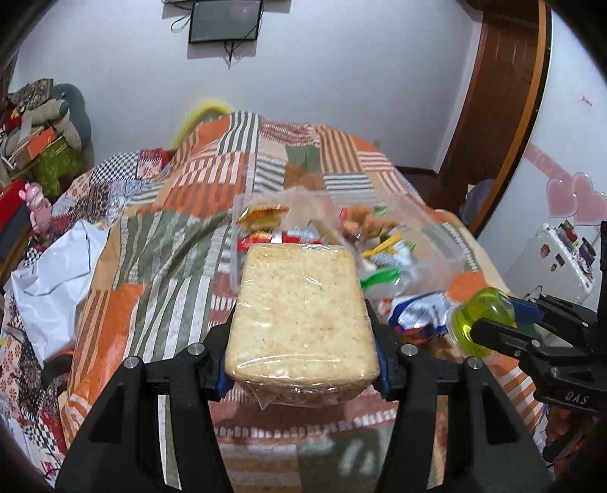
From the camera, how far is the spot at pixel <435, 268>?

21.8 centimeters

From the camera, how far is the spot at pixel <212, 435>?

4.2 centimeters

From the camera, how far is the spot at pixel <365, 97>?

142.4 centimeters

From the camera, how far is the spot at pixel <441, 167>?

200.7 centimeters

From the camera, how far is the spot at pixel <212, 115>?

122.1 centimeters

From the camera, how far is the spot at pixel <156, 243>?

26.8 centimeters

